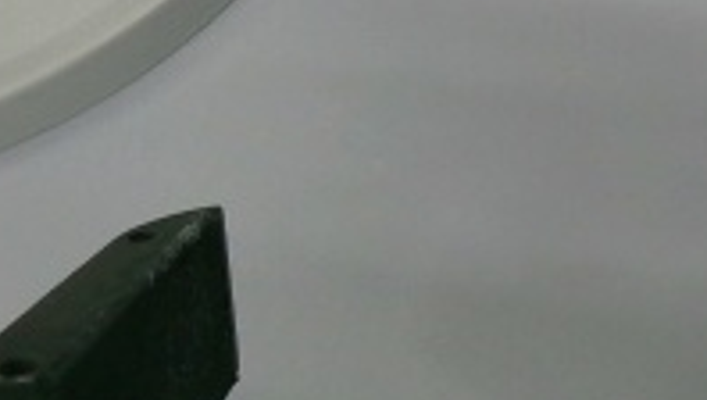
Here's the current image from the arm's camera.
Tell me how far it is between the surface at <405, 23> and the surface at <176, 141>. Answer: 2.0 inches
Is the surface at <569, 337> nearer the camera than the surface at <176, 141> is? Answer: yes
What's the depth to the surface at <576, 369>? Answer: 4.7 inches
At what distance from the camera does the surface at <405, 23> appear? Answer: 6.4 inches
